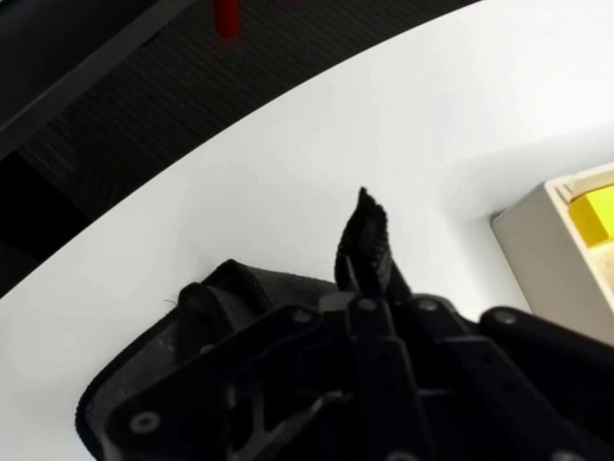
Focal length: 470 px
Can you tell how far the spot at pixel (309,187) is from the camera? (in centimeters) Looks like 30.6 centimeters.
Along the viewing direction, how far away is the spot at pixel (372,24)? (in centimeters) It's about 134.1 centimeters away.
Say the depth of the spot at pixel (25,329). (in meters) 0.263 meters.
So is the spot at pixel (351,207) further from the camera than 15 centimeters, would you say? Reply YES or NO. YES
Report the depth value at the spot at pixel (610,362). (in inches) 4.1 inches.
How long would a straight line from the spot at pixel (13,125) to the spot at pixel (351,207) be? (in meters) Around 0.193 meters, point to point.
